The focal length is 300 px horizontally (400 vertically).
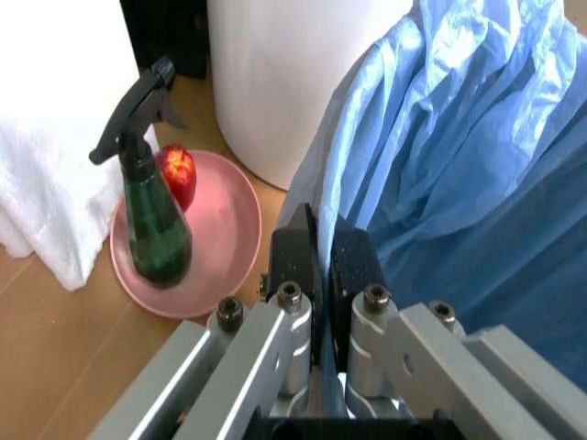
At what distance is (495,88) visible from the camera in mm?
168

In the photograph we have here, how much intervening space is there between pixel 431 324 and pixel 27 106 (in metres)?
0.35

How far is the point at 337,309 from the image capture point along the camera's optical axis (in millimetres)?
97

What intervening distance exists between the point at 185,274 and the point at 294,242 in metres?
0.33

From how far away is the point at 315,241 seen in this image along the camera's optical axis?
11.4 centimetres

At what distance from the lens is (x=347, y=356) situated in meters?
0.10

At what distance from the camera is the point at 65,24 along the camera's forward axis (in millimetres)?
268

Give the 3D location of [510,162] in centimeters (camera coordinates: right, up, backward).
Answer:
(13.3, 2.7, -17.9)

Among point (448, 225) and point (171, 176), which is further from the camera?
point (171, 176)

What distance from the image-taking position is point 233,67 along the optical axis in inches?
16.19

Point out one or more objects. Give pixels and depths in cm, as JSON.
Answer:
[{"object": "green spray bottle", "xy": [152, 214], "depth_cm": 32.4}, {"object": "pink dish", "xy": [226, 235], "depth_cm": 44.3}]

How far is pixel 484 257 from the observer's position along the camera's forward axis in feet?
0.73

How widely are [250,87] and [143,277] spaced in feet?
0.77

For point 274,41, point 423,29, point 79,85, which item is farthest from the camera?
point 274,41

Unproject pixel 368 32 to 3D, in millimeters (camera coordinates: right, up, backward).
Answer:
(86, 158, -329)

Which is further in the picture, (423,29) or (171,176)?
(171,176)

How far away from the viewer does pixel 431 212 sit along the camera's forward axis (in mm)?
221

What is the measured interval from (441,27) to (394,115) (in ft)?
0.12
